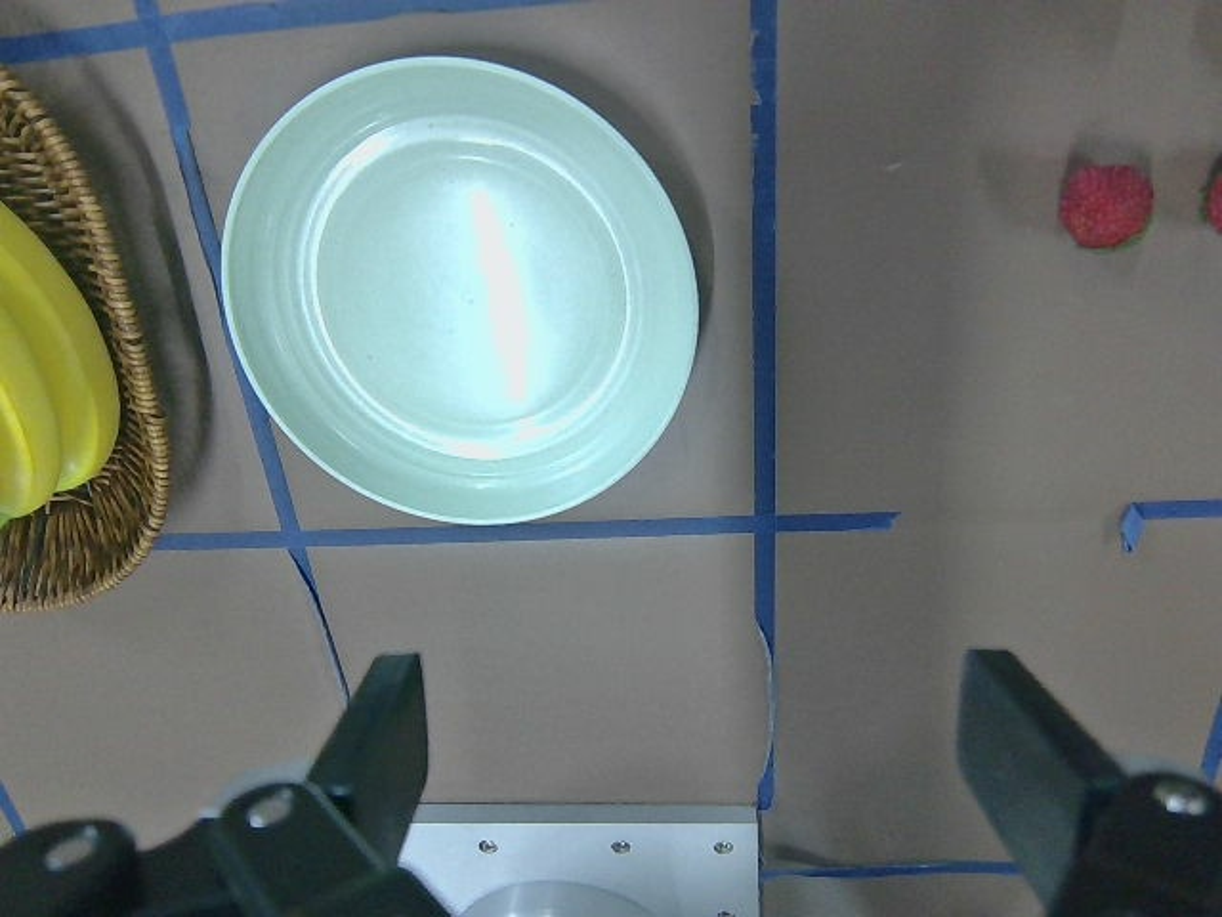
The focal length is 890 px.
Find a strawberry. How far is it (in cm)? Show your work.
Pixel: (1104, 199)
Edge pixels: (1106, 167), (1106, 247)
Apparent span = 247 - 167 = 80 px
Physical span ≈ 2.9 cm
Depth = focal length · physical span / apparent span = 890 · 2.9 / 80 = 32.3 cm
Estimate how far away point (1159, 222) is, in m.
0.356
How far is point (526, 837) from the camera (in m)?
0.526
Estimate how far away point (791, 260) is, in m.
0.373
